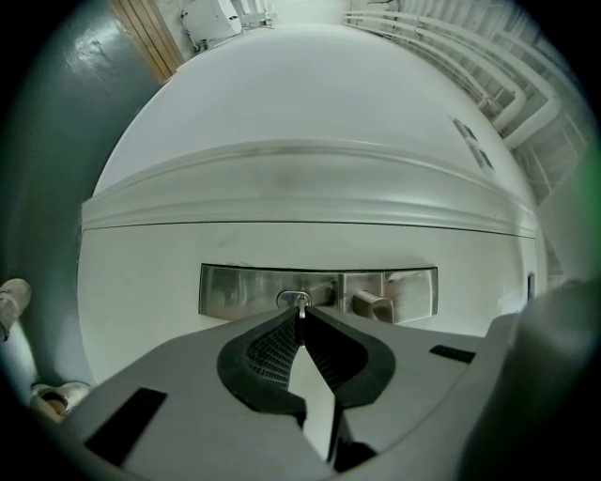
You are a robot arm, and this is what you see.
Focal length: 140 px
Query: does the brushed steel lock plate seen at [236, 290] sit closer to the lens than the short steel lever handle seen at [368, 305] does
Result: No.
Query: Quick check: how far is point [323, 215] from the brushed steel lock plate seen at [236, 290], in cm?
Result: 13.8 centimetres.
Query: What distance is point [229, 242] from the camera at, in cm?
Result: 16.6 centimetres.
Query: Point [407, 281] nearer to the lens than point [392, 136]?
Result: Yes.
